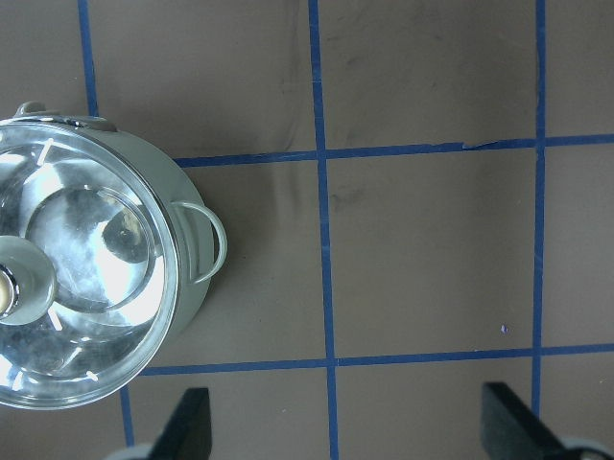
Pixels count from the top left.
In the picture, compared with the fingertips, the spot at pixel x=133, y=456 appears lower.
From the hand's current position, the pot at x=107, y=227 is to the left.
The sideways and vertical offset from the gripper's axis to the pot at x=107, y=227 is 216mm left and 34mm up.
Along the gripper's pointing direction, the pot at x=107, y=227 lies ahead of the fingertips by 293mm.
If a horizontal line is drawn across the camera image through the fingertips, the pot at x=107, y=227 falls above it.
